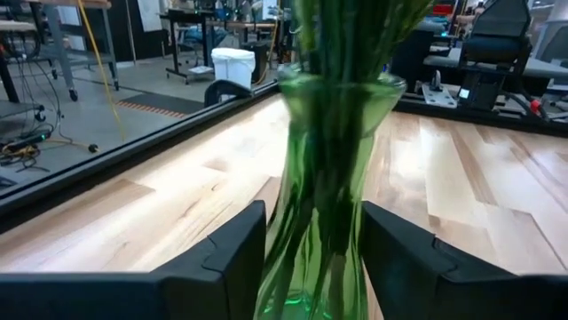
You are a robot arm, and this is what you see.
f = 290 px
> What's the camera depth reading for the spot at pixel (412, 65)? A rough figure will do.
Around 791 millimeters.
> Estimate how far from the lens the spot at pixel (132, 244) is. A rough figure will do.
Around 191 millimeters.
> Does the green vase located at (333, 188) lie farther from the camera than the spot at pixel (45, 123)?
No.
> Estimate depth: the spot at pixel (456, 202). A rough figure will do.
Around 262 millimeters.
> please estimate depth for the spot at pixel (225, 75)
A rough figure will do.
Around 3047 millimeters.
